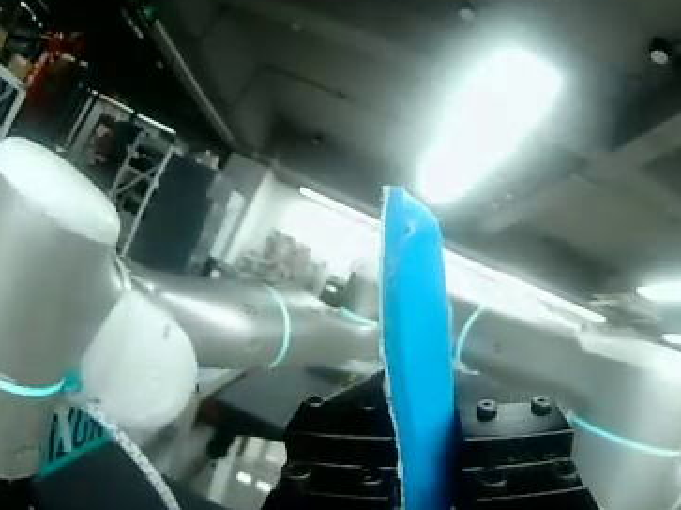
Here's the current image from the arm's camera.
shallower of the surface at (x=424, y=100) and the surface at (x=490, y=15):
surface at (x=490, y=15)
depth reading for the surface at (x=631, y=175) (feet):
9
the surface at (x=242, y=439) depth from viewpoint (feet):
4
viewer distance to the surface at (x=349, y=203) (feet):
21
